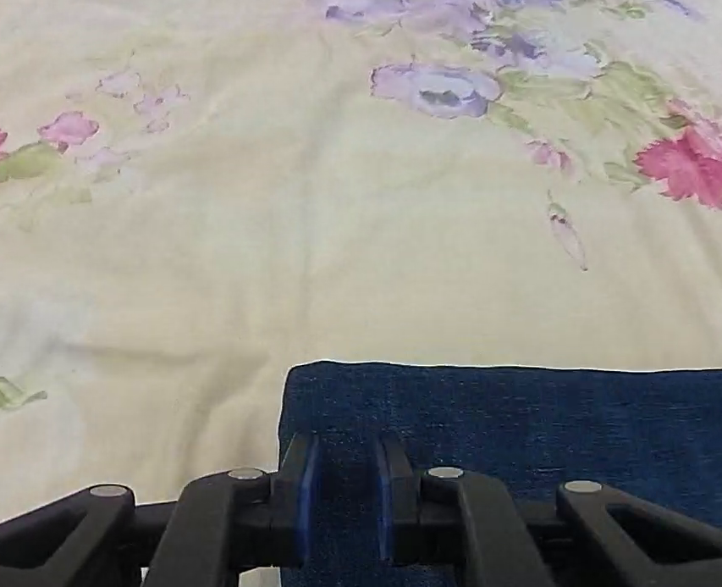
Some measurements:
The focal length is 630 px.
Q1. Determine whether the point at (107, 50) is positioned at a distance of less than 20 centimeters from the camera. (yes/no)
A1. no

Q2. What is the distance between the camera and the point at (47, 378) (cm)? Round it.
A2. Around 20 centimeters.

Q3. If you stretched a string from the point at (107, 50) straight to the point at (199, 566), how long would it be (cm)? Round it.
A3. approx 37 centimeters

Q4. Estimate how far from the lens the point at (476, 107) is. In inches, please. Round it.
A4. Its depth is about 14 inches.

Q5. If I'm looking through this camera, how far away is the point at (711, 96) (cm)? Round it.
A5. Roughly 41 centimeters.

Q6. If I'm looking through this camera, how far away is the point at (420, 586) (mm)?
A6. 159 millimeters, roughly.

